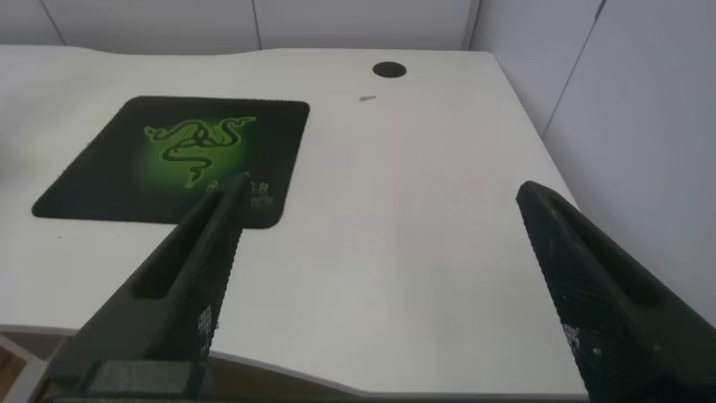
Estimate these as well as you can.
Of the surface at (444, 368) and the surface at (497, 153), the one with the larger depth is the surface at (497, 153).
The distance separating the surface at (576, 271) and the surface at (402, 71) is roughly fifty-eight centimetres.
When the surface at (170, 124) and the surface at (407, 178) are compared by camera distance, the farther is the surface at (170, 124).
